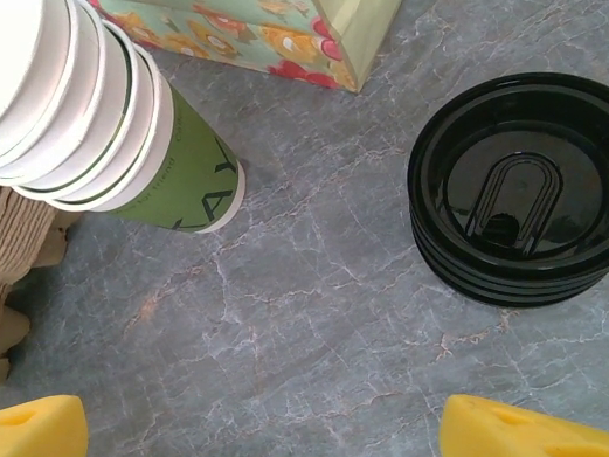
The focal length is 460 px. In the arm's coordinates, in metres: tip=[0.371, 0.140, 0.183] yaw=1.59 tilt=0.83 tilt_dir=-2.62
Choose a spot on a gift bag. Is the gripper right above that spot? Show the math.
Gift bag: pixel (268, 14)
Spot straight below the gripper: (407, 382)
Offset right in the picture ≈ -0.042 m
Offset up in the picture ≈ 0.184 m
Picture right, in the arm's axes = (cos(yaw), sin(yaw)) = (cos(1.59), sin(1.59)) = (-0.019, 1.000)
Picture up, in the arm's axes = (-sin(yaw), cos(yaw)) = (-1.000, -0.019)
Move = offset right · picture right + offset up · picture up = -0.042 · (-0.019, 1.000) + 0.184 · (-1.000, -0.019) = (-0.183, -0.045) m
New position = tip + move = (0.371, 0.140) + (-0.183, -0.045) = (0.188, 0.095) m
Length of the move = √((-0.183)² + (-0.045)²) = 0.188 m
Lined up (within 0.02 m)? 0.188 ≥ 0.02, so no
